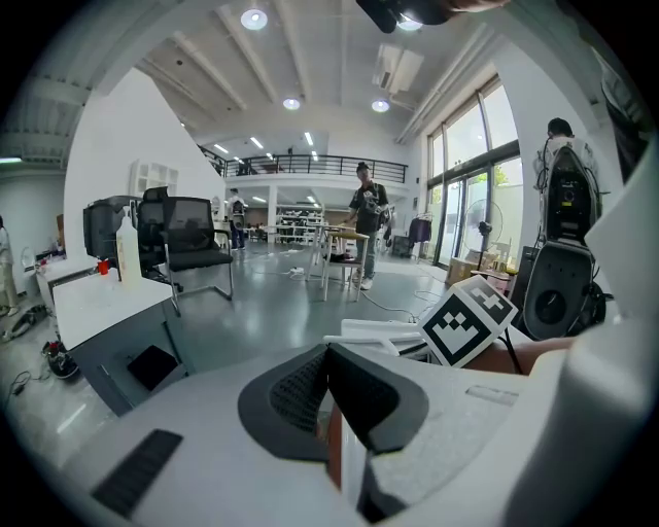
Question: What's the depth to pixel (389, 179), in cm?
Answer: 499.3 cm.

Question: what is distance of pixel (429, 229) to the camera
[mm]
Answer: 3937 mm.

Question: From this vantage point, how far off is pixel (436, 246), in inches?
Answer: 151.0 in.

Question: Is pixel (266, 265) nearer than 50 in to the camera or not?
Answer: No.

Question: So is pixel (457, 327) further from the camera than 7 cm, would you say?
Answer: Yes.

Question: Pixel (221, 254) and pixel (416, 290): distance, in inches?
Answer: 94.0 in.

